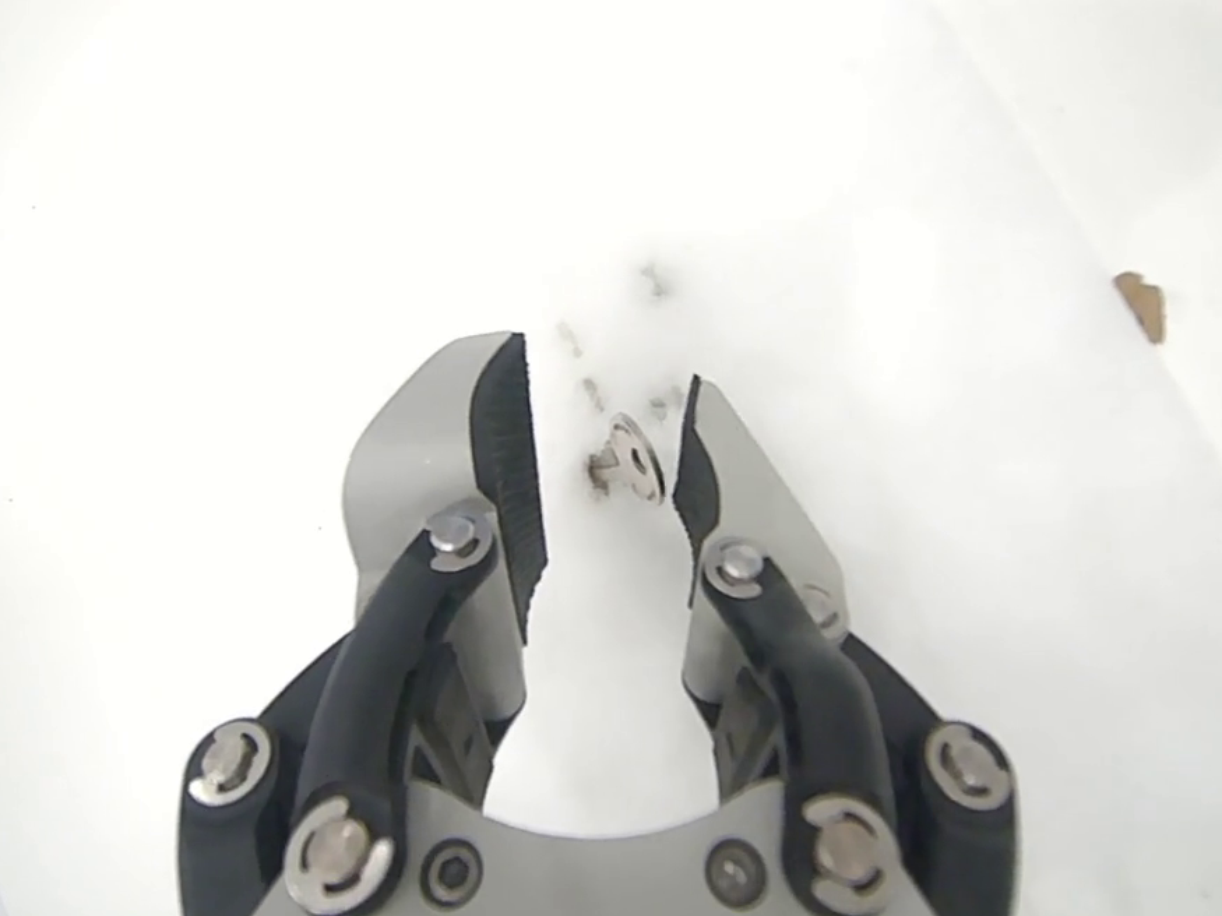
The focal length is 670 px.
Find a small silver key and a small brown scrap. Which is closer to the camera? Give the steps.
Small silver key: pixel (626, 462), depth ~ 15.8 cm
Small brown scrap: pixel (1141, 310), depth ~ 12.6 cm
Comparison: 12.6 < 15.8
Closer to the camera: small brown scrap
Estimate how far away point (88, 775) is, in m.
0.221
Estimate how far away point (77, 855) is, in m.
0.225
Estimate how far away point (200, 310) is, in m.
0.201
